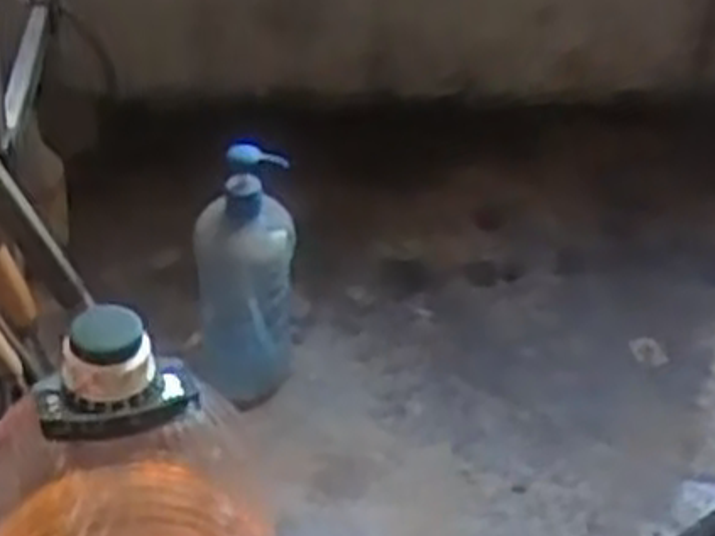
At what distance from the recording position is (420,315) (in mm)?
1397

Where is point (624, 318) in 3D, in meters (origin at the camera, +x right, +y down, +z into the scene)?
(0.306, 0.058, 1.443)

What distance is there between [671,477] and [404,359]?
0.30 m

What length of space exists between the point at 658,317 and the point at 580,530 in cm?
36.9

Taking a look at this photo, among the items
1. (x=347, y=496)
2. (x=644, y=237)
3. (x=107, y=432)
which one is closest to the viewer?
(x=107, y=432)

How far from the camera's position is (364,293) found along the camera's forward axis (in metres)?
1.44

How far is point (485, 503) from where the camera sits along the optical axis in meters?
1.20

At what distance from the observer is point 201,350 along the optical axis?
50.09 inches

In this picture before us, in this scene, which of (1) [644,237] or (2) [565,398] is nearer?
(2) [565,398]

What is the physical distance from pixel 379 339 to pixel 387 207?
0.795 ft

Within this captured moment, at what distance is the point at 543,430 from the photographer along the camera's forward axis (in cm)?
127.4

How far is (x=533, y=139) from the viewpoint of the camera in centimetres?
170.1

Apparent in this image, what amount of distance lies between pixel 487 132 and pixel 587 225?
22.0cm

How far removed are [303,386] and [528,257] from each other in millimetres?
356

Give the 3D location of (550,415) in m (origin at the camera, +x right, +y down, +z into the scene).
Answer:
(0.198, 0.152, 1.290)

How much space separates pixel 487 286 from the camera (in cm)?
144.8

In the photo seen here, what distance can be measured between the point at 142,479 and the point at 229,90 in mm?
893

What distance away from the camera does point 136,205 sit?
5.291ft

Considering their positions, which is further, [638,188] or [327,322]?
[638,188]

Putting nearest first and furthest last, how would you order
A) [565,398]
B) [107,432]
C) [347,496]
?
[107,432] → [347,496] → [565,398]

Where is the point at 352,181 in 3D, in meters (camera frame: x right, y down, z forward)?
(-0.007, -0.109, 1.596)

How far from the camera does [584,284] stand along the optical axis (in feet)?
4.88

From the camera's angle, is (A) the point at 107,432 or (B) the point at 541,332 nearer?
(A) the point at 107,432
